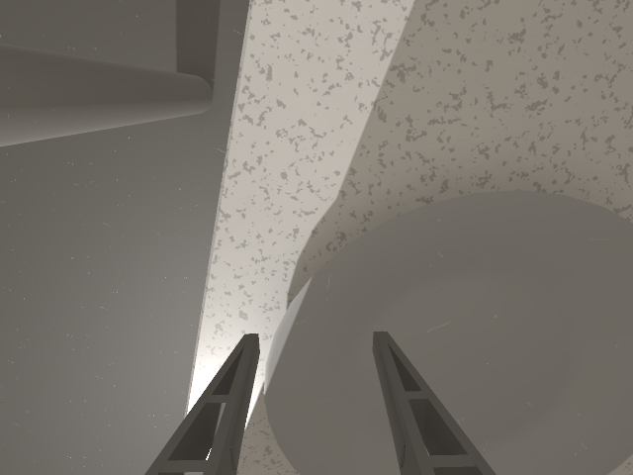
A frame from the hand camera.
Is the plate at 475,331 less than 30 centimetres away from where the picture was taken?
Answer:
Yes.
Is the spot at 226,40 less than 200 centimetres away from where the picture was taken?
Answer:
Yes.
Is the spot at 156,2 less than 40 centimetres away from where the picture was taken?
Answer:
No.
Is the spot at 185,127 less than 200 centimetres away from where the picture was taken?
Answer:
Yes.
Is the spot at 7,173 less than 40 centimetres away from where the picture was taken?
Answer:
No.
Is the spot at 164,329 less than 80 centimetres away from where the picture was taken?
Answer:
No.
